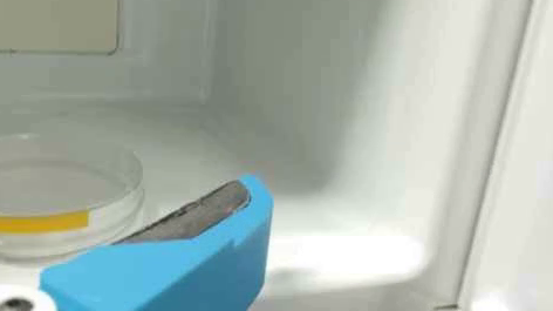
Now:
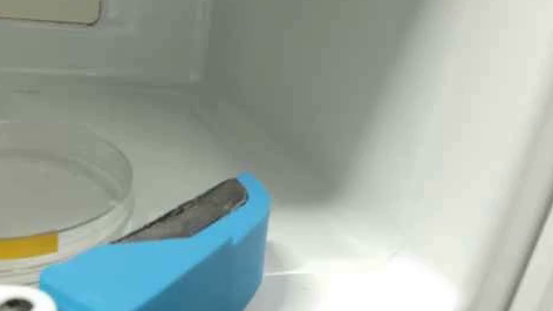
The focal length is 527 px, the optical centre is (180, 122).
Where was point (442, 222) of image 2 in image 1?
[408, 196]
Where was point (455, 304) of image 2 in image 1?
[419, 260]
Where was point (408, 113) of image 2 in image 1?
[378, 110]
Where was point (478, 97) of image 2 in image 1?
[427, 92]
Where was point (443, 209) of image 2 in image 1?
[408, 185]
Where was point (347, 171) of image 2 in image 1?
[335, 164]
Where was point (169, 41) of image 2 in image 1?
[180, 64]
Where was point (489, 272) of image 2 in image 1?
[445, 233]
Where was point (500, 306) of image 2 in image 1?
[459, 262]
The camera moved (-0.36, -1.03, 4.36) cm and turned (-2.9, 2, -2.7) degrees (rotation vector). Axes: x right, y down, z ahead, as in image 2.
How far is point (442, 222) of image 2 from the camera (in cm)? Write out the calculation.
Match in image 1: (408, 196)
Lens distortion: small
With the camera's turn undone = (408, 196) rotated by (2.9, -2, 2.7) degrees = (382, 178)
Disparity in x = 382 - 442 = -60 px
Pixels from centre = 382 - 180 = 202 px
Depth = (focal length * move right - pixels from centre * move ahead) / disparity = (527 * (-0.36) - 202 * 4.36) / (-60) = (-189.72 - 880.72) / (-60) = -1070.44 / (-60) = 17.8 cm
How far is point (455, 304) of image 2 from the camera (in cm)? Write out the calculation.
Match in image 1: (419, 260)
Lens distortion: small
With the camera's turn undone = (419, 260) rotated by (2.9, -2, 2.7) degrees = (388, 240)
Disparity in x = 388 - 455 = -67 px
Pixels from centre = 388 - 180 = 208 px
Depth = (focal length * move right - pixels from centre * move ahead) / disparity = (527 * (-0.36) - 208 * 4.36) / (-67) = (-189.72 - 906.88) / (-67) = -1096.6 / (-67) = 16.4 cm
